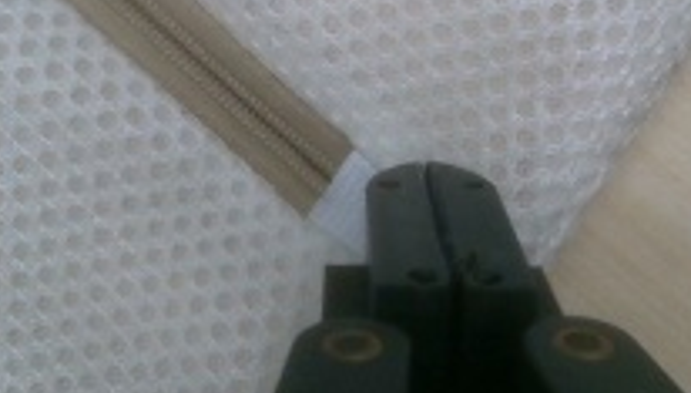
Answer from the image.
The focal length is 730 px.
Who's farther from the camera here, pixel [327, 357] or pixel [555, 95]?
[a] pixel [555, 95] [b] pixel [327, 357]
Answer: a
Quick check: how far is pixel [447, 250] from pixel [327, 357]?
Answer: 0.019 meters.
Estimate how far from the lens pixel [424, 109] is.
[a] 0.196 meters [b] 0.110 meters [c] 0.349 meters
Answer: b
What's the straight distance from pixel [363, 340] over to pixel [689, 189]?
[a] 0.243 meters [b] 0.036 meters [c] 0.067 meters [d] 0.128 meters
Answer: c
